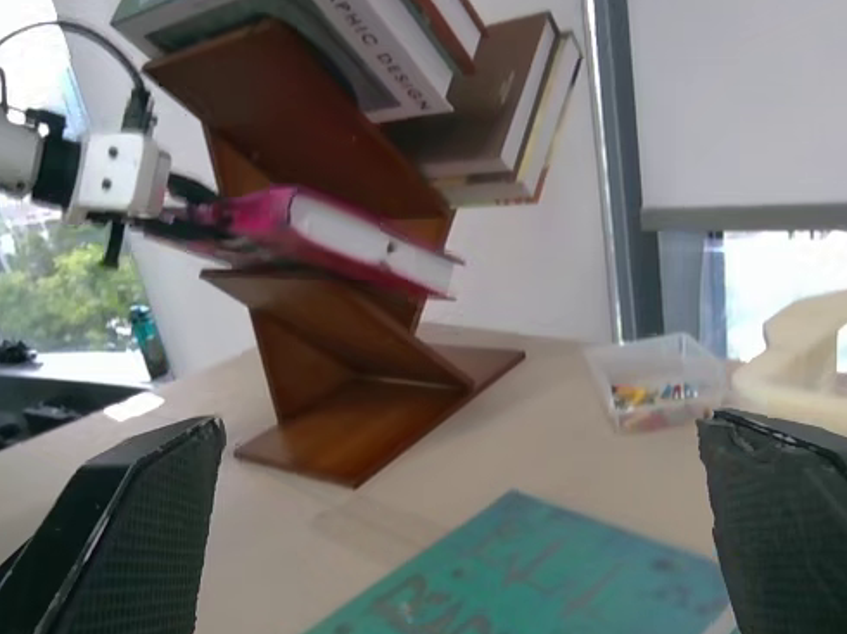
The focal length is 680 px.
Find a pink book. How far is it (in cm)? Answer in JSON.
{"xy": [301, 225], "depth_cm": 45.4}
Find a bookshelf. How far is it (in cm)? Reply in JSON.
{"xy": [360, 387], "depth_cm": 71.2}
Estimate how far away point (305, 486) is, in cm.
55.7
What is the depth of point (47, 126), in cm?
46.2
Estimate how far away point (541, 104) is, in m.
0.564
